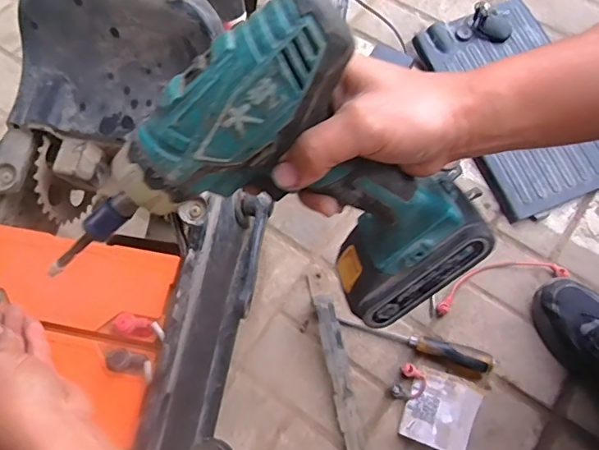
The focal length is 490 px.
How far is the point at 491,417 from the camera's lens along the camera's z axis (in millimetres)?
664

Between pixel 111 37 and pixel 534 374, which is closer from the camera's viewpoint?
pixel 111 37

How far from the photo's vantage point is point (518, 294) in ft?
2.363

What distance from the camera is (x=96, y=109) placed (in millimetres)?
438

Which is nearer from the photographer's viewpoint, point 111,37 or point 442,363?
point 111,37

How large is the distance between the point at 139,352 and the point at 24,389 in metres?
0.095

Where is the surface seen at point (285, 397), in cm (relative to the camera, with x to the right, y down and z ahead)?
(-1.9, 24.2, 68.1)

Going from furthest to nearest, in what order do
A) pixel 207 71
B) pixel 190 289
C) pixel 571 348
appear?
pixel 571 348 > pixel 190 289 > pixel 207 71

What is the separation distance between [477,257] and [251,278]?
202 millimetres

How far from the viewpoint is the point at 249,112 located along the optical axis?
0.777 feet

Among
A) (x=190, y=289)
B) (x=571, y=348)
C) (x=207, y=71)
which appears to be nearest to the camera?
(x=207, y=71)

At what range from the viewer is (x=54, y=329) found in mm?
400

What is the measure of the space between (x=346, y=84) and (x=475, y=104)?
70mm

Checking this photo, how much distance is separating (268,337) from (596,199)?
553 mm

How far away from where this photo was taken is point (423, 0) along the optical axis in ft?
2.967

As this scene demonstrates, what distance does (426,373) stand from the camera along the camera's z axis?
67.1cm

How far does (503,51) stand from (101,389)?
798mm

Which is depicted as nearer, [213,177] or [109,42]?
[213,177]

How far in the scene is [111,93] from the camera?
43.5 cm

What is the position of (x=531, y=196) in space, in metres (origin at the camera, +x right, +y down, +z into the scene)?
(0.361, -0.044, 0.756)

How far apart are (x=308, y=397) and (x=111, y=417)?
346mm

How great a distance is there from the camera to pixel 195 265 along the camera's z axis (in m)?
0.403

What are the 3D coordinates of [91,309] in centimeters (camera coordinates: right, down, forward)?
(-17.4, 7.0, 40.6)
